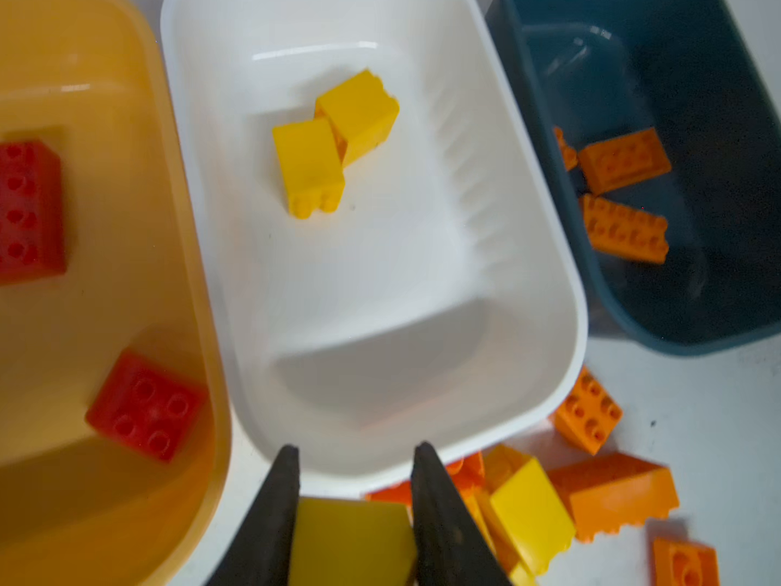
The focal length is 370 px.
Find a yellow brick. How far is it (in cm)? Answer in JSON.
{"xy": [351, 539], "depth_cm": 7.5}
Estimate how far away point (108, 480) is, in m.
0.176
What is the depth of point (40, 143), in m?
0.189
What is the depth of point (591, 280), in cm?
17.6
